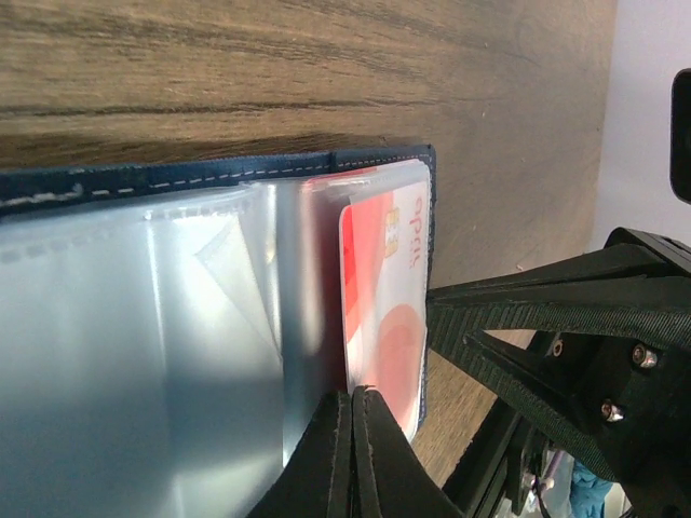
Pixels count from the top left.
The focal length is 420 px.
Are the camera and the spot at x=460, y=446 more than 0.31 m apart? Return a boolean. False
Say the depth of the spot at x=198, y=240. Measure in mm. Around 70 mm.
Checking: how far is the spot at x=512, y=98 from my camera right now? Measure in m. Around 0.213 m.
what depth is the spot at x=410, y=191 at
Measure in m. Around 0.114 m.
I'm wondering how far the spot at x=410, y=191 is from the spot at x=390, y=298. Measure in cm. Around 2.9 cm.
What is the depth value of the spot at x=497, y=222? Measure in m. Around 0.218 m.
